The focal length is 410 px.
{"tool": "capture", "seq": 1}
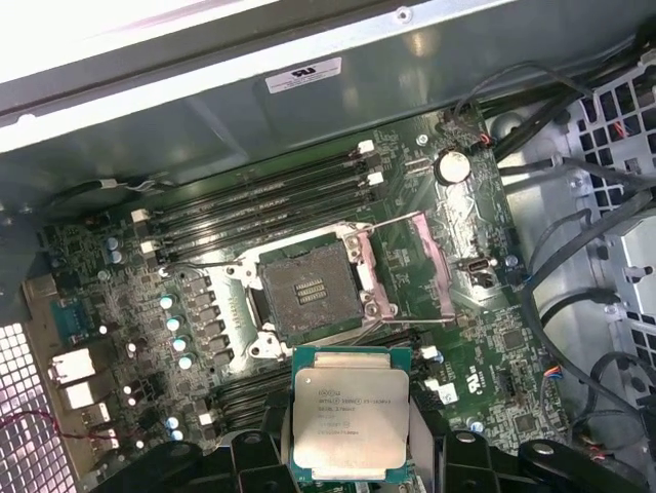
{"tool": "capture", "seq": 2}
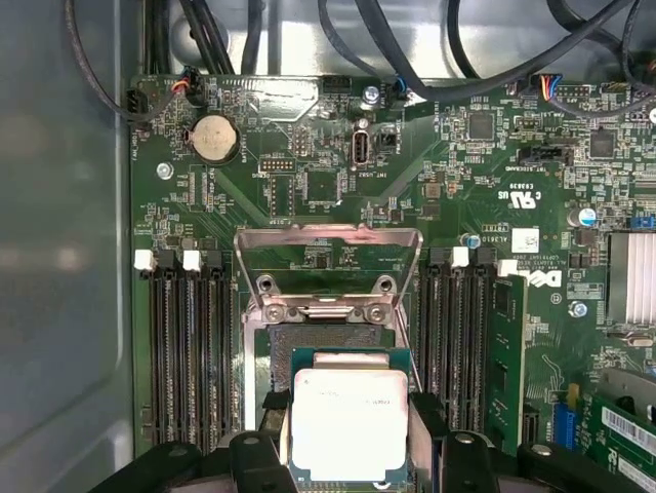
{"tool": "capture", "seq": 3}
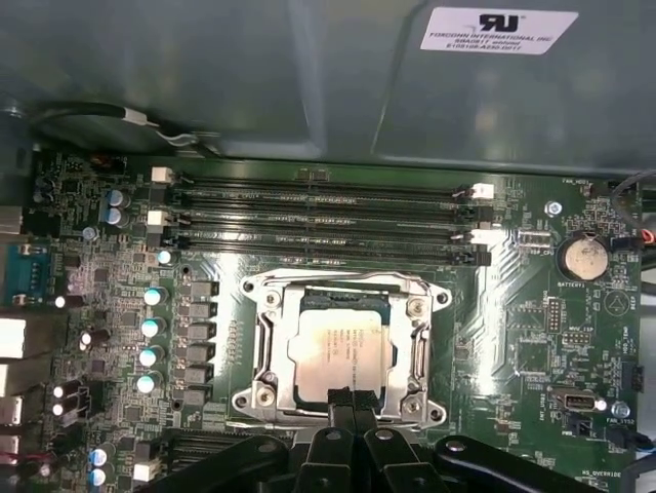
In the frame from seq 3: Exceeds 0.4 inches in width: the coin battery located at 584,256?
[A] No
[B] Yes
B
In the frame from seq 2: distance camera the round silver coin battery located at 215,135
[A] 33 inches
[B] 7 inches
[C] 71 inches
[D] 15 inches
B
